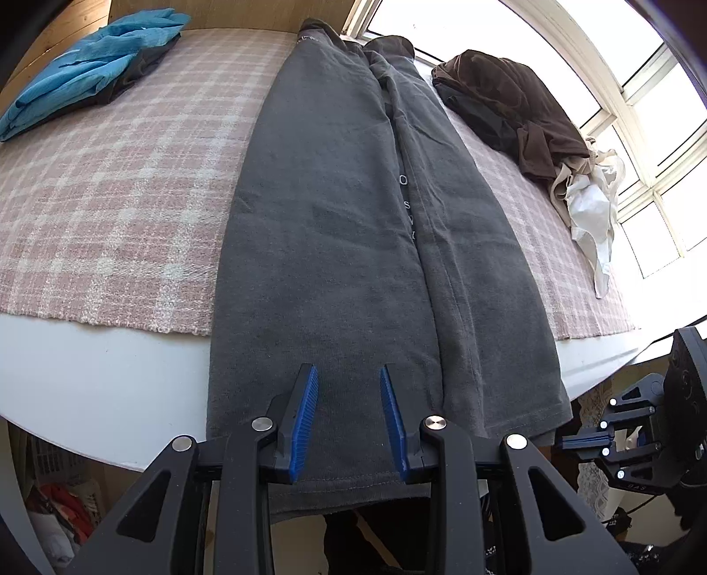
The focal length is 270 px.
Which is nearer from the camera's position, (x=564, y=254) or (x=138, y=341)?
(x=138, y=341)

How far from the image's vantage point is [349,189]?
0.177m

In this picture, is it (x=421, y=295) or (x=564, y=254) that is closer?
(x=421, y=295)

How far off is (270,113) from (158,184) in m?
0.112

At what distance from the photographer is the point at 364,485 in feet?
0.376

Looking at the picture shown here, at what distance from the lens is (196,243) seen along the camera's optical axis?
0.138 m

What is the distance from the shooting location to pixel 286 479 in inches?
2.41

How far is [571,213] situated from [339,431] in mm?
522

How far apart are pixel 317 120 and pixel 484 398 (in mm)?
254

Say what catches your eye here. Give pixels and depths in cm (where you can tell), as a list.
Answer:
- long dark grey garment [336,230]: 16.1 cm
- folded blue garment [89,75]
- pink plaid cloth [111,199]
- white table [89,376]
- window [641,102]

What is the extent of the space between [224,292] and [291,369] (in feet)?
0.165

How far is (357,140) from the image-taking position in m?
0.203

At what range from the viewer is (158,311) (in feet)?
0.385

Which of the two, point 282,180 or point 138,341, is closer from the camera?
point 138,341

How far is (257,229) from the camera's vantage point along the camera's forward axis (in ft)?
0.468

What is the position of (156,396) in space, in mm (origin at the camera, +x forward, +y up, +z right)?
(103, -47, -95)

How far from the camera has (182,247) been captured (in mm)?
134

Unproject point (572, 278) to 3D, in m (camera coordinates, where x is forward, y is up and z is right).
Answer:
(0.301, 0.031, 0.328)
